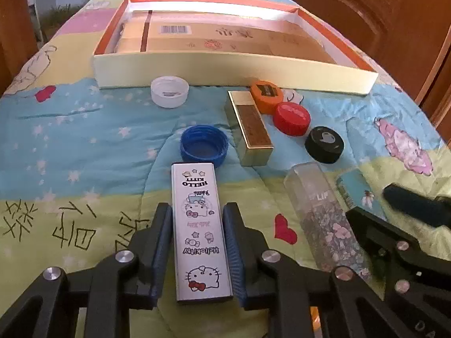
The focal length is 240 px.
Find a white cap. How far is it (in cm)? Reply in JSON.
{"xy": [170, 92], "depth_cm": 19.2}
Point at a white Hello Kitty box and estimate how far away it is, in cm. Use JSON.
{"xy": [196, 187], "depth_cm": 12.4}
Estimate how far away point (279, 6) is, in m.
0.36
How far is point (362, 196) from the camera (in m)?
0.13
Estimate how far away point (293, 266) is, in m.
0.07
